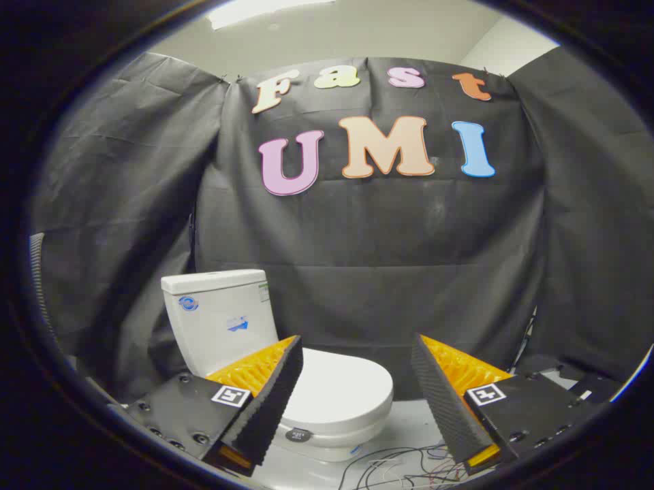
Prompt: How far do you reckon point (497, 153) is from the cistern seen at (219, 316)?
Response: Approx. 115.4 centimeters.

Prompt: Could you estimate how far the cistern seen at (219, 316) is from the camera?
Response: Approx. 53.0 centimeters.

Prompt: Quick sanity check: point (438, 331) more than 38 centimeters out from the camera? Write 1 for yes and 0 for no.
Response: 1

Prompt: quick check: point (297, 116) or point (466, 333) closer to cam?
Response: Point (466, 333).

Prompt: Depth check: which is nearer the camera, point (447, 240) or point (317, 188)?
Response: Point (447, 240).

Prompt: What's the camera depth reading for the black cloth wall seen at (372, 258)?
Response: Approx. 77.8 centimeters.

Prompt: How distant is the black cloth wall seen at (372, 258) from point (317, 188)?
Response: Approx. 36.2 centimeters.

